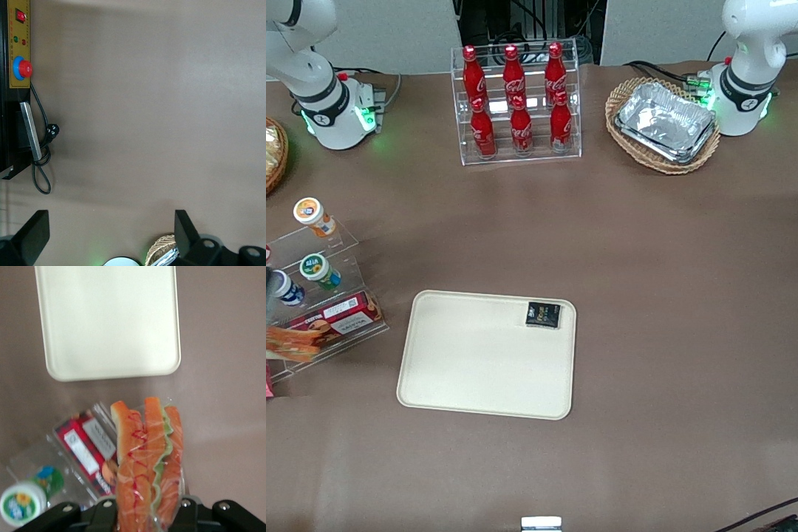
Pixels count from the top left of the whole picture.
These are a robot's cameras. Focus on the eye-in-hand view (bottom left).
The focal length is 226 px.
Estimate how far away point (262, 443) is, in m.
0.491
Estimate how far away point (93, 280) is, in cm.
43.8
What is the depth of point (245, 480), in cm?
49.7
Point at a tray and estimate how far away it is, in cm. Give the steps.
Pixel: (106, 318)
Opposite edges: (41, 324), (178, 316)
Apparent size = √((178 − 41)² + (324 − 316)²) = 137 px
Physical size ≈ 27.2 cm
Depth = focal length × physical size ÷ apparent size = 226 × 27.2 ÷ 137 = 44.9 cm
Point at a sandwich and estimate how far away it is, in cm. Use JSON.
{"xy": [147, 459], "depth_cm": 13.1}
